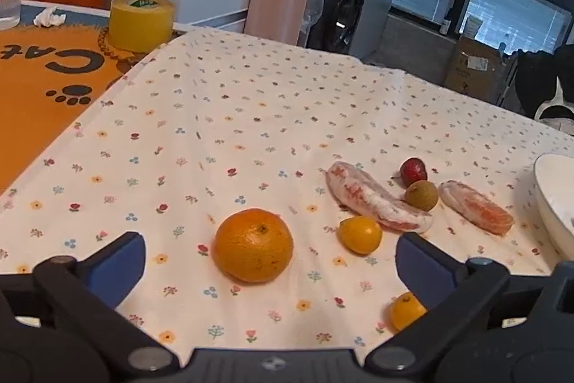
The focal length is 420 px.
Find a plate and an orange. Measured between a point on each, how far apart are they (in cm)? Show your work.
Plate: at (570, 187), depth: about 37.1 cm
Orange: at (253, 242), depth: about 21.2 cm
Gap across the image: about 33.8 cm
Depth gap = 37.1 - 21.2 = 15.9 cm
Total distance = sqrt(gap across the image^2 + depth gap^2) = sqrt(33.8^2 + 15.9^2) = 37.4 cm
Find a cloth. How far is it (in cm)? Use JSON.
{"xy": [222, 124], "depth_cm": 36.1}
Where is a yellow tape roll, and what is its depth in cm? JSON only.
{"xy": [141, 20], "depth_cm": 44.7}
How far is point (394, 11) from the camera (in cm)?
279.1
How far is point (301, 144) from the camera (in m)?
0.358
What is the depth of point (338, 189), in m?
0.302
